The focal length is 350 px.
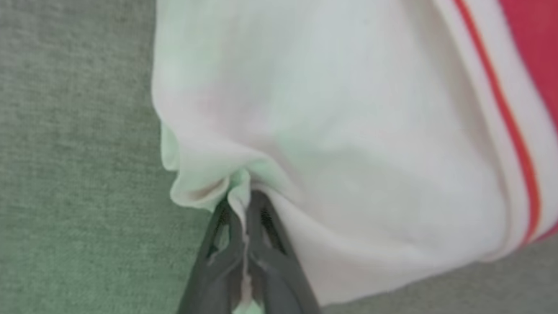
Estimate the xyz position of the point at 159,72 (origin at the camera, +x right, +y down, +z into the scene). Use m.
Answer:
(-0.028, -0.020, 0.081)

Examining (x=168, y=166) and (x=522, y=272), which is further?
(x=522, y=272)

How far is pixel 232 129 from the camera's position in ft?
0.293

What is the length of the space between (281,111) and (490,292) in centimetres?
11.3

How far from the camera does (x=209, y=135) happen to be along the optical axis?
3.41 inches

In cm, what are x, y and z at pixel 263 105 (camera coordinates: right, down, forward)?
(-0.4, -1.3, 9.0)

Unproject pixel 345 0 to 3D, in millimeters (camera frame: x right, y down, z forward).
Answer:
(16, -37, 84)

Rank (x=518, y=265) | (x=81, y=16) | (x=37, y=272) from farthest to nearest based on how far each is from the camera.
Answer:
(x=518, y=265) > (x=37, y=272) > (x=81, y=16)

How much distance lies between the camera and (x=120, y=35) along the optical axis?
0.077 metres

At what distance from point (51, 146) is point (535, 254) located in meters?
0.163

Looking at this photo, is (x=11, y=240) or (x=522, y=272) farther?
(x=522, y=272)

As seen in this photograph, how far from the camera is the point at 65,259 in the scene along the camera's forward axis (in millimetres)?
96

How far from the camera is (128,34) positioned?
0.253 ft

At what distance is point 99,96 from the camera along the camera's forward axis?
0.264 feet

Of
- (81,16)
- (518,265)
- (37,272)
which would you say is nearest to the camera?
(81,16)

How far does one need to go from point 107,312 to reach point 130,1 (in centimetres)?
9.1

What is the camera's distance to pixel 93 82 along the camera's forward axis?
0.079m

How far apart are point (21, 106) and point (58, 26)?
0.068ft

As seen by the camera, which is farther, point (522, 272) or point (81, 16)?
point (522, 272)

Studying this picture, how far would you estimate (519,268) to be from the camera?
13.7 centimetres

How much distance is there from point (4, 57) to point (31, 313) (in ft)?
0.250

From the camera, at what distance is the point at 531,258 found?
136 mm
